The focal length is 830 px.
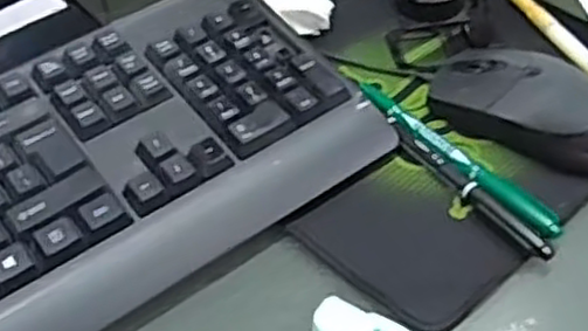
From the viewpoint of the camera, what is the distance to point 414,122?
18.23 inches

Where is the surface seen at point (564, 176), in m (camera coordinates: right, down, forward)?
(0.142, 0.005, 0.446)

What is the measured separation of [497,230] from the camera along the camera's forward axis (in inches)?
16.45

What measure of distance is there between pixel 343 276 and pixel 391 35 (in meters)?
0.18

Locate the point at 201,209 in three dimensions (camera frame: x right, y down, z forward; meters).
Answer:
(-0.046, 0.022, 0.411)

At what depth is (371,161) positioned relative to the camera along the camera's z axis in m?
0.45

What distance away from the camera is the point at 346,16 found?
1.768 ft

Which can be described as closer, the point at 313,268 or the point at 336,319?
the point at 336,319

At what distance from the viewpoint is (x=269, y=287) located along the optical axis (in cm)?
40.2

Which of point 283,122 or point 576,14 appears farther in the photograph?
point 576,14

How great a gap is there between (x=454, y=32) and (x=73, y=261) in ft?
0.92

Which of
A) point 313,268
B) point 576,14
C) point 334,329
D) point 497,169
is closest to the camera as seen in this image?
point 334,329

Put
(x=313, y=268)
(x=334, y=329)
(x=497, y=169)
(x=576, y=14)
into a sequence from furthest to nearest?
(x=576, y=14) → (x=497, y=169) → (x=313, y=268) → (x=334, y=329)

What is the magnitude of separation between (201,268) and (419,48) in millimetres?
205

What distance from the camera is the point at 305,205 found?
1.419ft

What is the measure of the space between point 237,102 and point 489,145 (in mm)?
141

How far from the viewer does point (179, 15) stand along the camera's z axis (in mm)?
479

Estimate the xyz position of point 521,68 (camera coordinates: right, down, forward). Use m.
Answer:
(0.123, -0.053, 0.453)

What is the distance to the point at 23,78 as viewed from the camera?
443 millimetres

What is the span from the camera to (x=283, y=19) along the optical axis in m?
0.50

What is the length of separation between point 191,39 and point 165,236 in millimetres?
125

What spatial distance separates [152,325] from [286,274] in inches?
2.75

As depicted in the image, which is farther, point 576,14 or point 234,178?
point 576,14
